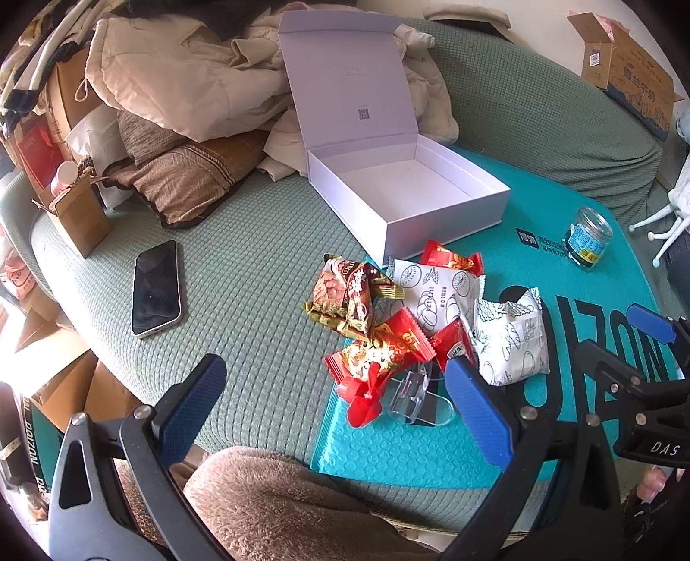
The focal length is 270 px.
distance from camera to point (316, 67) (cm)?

32.6 cm.

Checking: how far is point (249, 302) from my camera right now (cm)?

26.1 cm.

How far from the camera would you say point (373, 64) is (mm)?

351 mm.

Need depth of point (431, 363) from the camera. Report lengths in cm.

20.2 cm.

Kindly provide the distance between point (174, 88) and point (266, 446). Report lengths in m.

0.411 m.

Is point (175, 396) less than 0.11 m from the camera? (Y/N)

Y.

